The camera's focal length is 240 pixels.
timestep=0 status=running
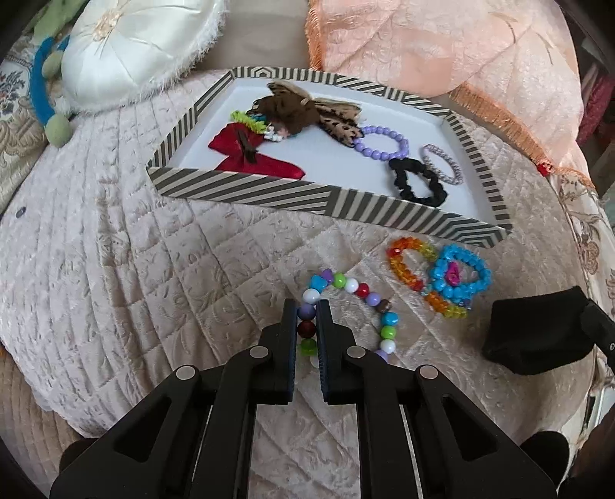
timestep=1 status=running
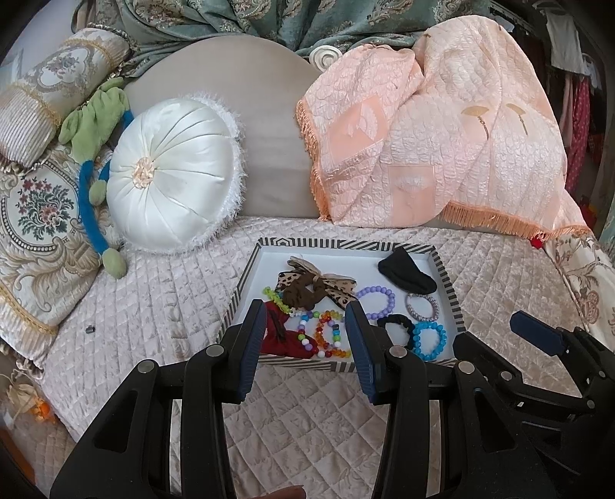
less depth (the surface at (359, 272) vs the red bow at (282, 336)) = the red bow at (282, 336)
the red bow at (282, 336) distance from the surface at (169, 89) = 27 inches
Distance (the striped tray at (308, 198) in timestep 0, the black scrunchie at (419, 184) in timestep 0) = 5 inches
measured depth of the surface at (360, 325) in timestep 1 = 4 inches
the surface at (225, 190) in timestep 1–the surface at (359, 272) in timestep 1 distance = 12 inches
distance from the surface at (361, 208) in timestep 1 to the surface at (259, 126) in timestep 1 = 12 inches
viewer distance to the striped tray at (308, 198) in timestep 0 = 7 inches
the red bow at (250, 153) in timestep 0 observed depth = 7 inches
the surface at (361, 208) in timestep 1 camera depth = 20 inches
